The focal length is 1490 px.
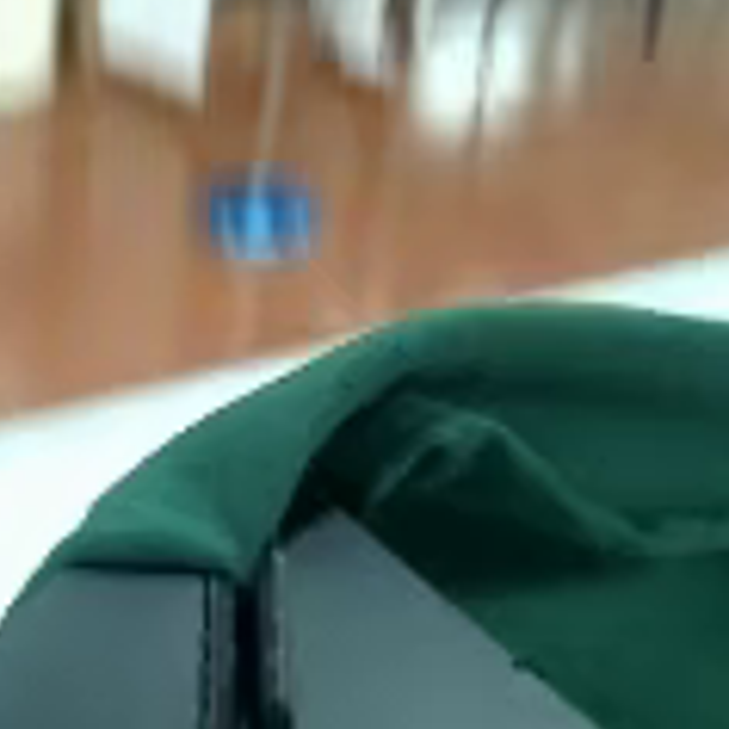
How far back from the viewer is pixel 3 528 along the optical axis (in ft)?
3.100

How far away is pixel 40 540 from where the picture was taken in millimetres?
943

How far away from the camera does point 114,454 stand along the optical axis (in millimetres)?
1020

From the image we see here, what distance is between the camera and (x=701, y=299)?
130.0 centimetres

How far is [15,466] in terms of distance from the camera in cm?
99.3
